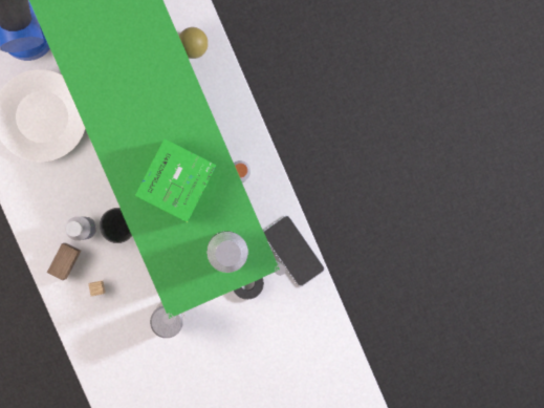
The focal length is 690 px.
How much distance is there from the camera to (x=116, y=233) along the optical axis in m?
1.467

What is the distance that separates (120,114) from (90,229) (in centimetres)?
54.0

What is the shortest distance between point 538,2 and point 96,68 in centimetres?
174.1

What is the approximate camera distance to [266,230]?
1494 mm

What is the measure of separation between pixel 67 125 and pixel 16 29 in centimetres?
22.8

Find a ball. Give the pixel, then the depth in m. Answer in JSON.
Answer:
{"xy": [194, 42], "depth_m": 1.432}

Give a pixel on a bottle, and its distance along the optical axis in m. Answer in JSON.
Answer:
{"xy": [226, 252], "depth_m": 0.808}

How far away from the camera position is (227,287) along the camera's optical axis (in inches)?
36.20

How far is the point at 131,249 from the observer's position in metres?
1.476

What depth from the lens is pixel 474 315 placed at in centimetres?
217.1

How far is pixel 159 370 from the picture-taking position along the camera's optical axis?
1.476 metres

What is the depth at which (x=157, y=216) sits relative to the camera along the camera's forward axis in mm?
913

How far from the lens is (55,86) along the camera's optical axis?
1.458m

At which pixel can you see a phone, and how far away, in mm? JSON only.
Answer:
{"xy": [294, 251], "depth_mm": 1498}

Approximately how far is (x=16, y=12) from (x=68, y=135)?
0.992ft

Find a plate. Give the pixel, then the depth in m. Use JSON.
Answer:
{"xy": [37, 116], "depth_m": 1.460}

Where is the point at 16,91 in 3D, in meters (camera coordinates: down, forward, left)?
(-0.238, 1.450, 0.544)

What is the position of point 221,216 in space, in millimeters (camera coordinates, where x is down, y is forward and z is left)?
(17, 921, 68)
